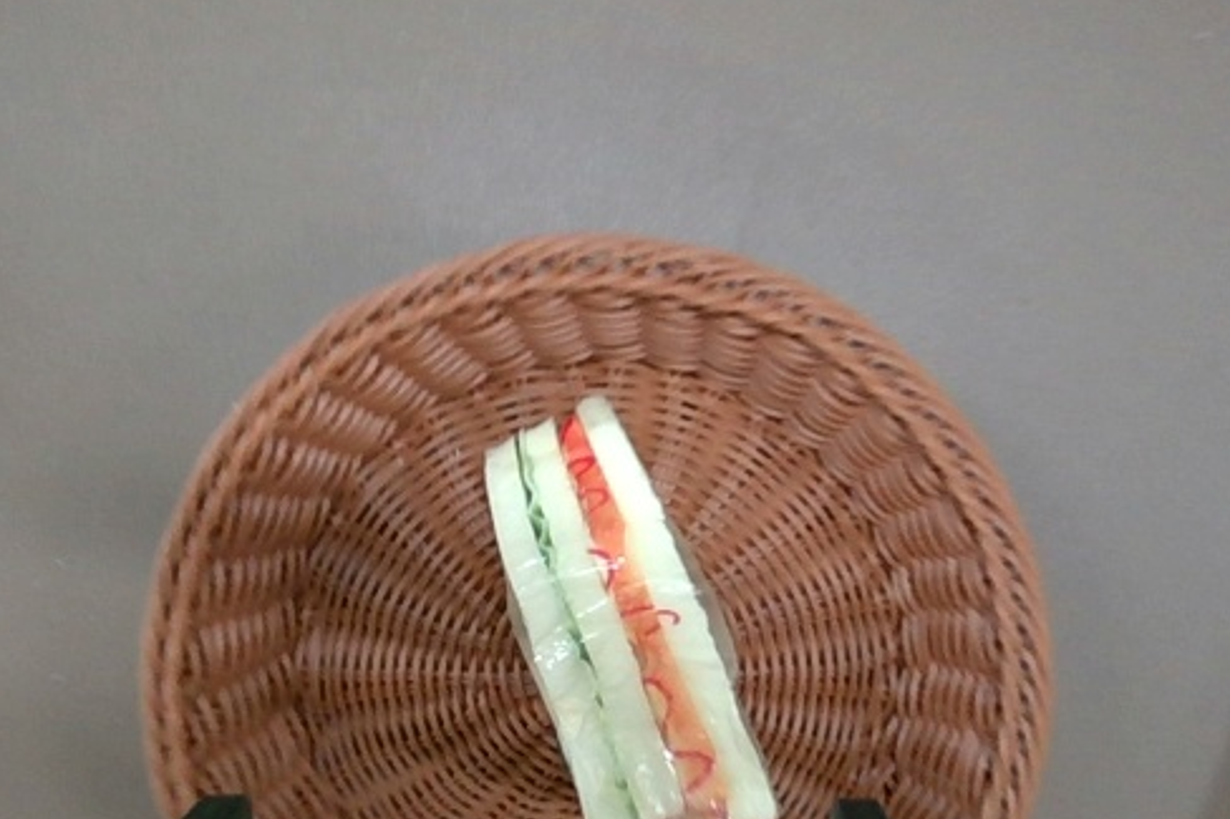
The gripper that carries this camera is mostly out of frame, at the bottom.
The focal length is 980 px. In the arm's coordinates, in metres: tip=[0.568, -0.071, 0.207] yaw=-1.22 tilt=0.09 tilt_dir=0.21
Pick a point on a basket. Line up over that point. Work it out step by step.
Basket: pixel (311, 638)
Spot straight below the gripper: (571, 662)
Offset right in the picture ≈ -0.099 m
Offset up in the picture ≈ -0.012 m, after correcting for the viewing angle (in raw pixels, the point is above the landing spot)
Picture right, in the arm's axes = (cos(yaw), sin(yaw)) = (cos(-1.22), sin(-1.22)) = (0.344, -0.939)
Picture up, in the arm's axes = (-sin(yaw), cos(yaw)) = (0.939, 0.344)
Move = offset right * picture right + offset up * picture up = -0.099 * (0.344, -0.939) + (-0.012) * (0.939, 0.344) = (-0.045, 0.089) m
New position = tip + move = (0.568, -0.071) + (-0.045, 0.089) = (0.523, 0.018) m
Distance to move = sqrt((-0.045)^2 + 0.089^2) = 0.100 m
Lined up to begin with (within 0.02 m)? 0.100 >= 0.02, so no
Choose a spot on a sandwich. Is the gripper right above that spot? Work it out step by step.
Sandwich: pixel (623, 638)
Spot straight below the gripper: (571, 662)
Offset right in the picture ≈ 0.014 m
Offset up in the picture ≈ 0.007 m
Picture right, in the arm's axes = (cos(yaw), sin(yaw)) = (cos(-1.22), sin(-1.22)) = (0.344, -0.939)
Picture up, in the arm's axes = (-sin(yaw), cos(yaw)) = (0.939, 0.344)
Move = offset right * picture right + offset up * picture up = 0.014 * (0.344, -0.939) + 0.007 * (0.939, 0.344) = (0.011, -0.011) m
New position = tip + move = (0.568, -0.071) + (0.011, -0.011) = (0.579, -0.082) m
Distance to move = sqrt(0.011^2 + (-0.011)^2) = 0.016 m
Lined up (within 0.02 m)? 0.016 < 0.02, so yes
